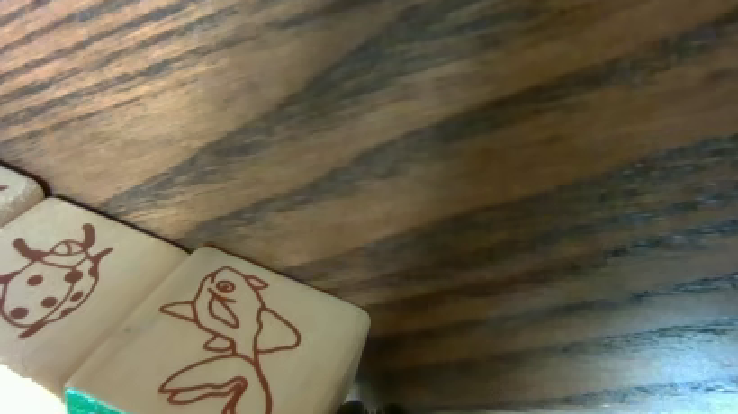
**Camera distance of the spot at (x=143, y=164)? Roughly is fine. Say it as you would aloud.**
ninety millimetres

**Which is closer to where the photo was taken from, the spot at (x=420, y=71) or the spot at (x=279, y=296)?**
the spot at (x=420, y=71)

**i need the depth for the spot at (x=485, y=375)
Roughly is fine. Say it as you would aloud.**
eighty-seven millimetres

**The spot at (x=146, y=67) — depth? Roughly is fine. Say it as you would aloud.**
eighty millimetres

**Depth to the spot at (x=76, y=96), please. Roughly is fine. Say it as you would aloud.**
eighty-eight millimetres

